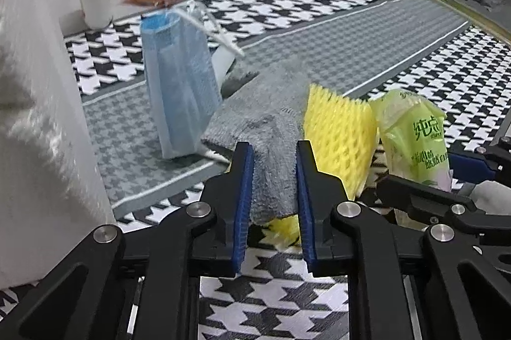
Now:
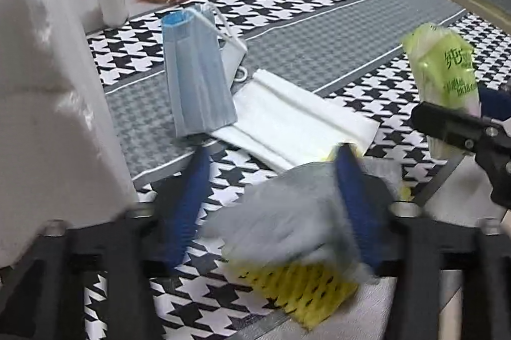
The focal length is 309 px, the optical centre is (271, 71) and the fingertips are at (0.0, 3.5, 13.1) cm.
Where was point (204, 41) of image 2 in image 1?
[193, 48]
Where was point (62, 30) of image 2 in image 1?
[23, 26]
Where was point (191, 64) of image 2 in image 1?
[178, 74]
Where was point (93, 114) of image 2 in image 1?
[62, 135]
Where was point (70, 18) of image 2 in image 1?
[41, 15]
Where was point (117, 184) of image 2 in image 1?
[91, 215]
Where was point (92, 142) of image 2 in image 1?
[57, 171]
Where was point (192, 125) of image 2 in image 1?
[179, 145]
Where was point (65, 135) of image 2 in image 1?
[23, 162]
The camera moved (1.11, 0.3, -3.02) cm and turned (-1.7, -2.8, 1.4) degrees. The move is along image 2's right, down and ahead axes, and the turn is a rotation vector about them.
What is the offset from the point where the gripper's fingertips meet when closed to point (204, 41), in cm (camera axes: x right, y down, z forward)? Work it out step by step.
In image 1: (193, 48)
Lens distortion: small
Corrected for the turn = (193, 48) rotated by (1.7, 2.8, -1.4) degrees = (208, 41)
Parallax in x = 208 - 204 = 4 px, too small to triangulate
Estimated depth: about 19.9 cm
Right of the camera = (x - centre x) * depth / focal length = (204 - 271) * 19.9 / 309 = -4.3 cm
Down from the camera = (y - centre y) * depth / focal length = (41 - 71) * 19.9 / 309 = -1.9 cm
Offset = (right, down, depth) - fingertips = (-4.3, -1.9, 19.9) - (0.0, 3.5, 13.1) = (-4.3, -5.4, 6.8) cm
Between the fingers? no
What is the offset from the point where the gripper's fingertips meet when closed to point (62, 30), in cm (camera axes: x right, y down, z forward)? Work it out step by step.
In image 1: (23, 26)
Lens distortion: too large to triangulate
Estimated depth: about 12.1 cm
Right of the camera: about -9.9 cm
Down from the camera: about -2.0 cm
Offset = (right, down, depth) - fingertips = (-9.9, -2.0, 12.1) - (0.0, 3.5, 13.1) = (-9.9, -5.5, -1.0) cm
Between the fingers? no
